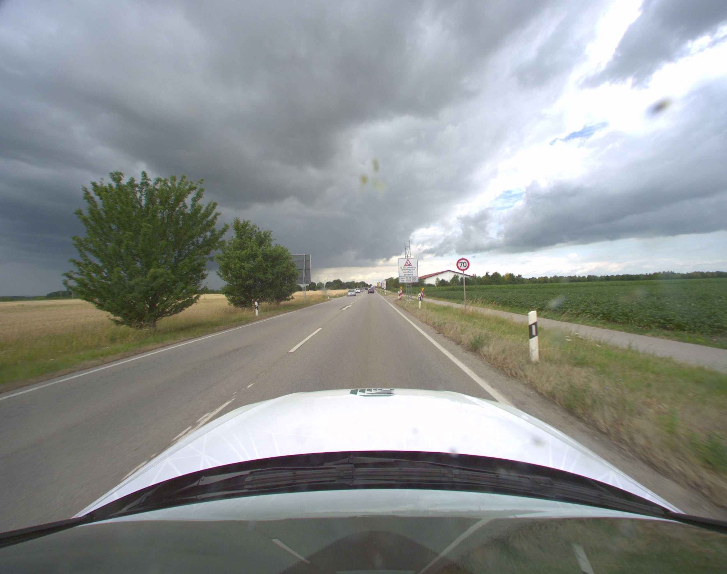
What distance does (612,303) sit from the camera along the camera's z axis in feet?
43.6

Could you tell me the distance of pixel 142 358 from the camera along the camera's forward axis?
21.8 ft

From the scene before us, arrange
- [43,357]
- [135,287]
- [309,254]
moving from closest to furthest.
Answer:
[43,357] < [135,287] < [309,254]

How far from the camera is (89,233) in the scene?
10.7 metres

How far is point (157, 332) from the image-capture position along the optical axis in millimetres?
10276

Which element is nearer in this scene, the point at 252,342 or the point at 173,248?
the point at 252,342

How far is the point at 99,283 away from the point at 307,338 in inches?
335

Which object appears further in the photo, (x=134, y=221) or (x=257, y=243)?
(x=257, y=243)

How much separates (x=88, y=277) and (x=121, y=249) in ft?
6.47

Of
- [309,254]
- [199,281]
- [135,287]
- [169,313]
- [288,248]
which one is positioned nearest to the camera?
[135,287]

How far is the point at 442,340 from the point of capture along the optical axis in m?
7.60

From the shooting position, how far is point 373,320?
12326mm

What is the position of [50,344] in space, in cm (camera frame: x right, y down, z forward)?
(-1062, 194, 907)

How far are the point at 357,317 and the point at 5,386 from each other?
35.0 ft

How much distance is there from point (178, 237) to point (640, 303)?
67.1 feet

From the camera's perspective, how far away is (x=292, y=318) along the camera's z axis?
14554 millimetres

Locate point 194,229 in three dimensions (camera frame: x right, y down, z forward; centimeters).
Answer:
(-716, -228, 1119)

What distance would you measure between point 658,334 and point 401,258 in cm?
2066

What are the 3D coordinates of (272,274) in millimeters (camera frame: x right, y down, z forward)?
(-7165, -826, 20319)

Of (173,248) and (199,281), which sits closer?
(173,248)

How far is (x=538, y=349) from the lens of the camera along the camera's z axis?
15.9 ft

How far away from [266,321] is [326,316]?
3.12 m

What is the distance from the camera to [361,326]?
34.8 ft
